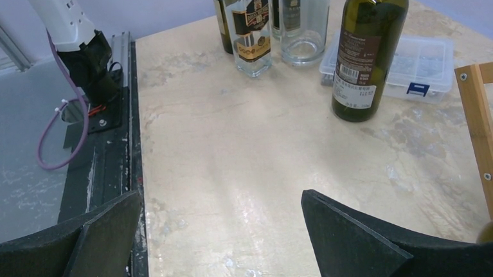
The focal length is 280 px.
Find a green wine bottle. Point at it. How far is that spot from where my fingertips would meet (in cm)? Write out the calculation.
Where the fingertips would meet: at (221, 196), depth ≈ 14.6 cm
Green wine bottle: at (376, 3), depth ≈ 32.4 cm
Forward = object depth - fingertip depth = 32.4 - 14.6 = 17.8 cm
Right of the fingertips ≈ 17.9 cm
Down from the fingertips ≈ -18.1 cm
Distance = √(forward² + right² + down²) = √(17.8² + 17.9² + (-18.1)²) = 31.1 cm
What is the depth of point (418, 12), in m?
0.642
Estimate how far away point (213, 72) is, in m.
0.625
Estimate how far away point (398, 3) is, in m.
0.320
